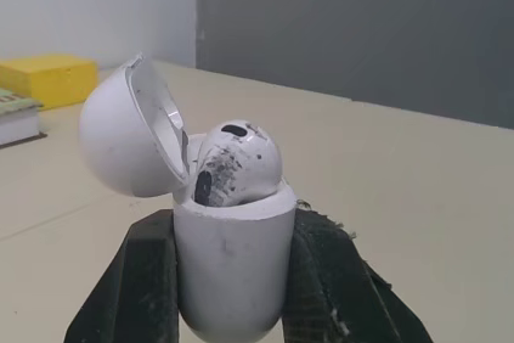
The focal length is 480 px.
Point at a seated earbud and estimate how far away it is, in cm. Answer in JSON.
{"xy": [239, 159], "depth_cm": 7.3}
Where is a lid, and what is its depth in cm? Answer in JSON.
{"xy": [131, 127], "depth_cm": 6.9}
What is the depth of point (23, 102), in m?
0.47
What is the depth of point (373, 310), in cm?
6.3
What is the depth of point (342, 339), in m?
0.06
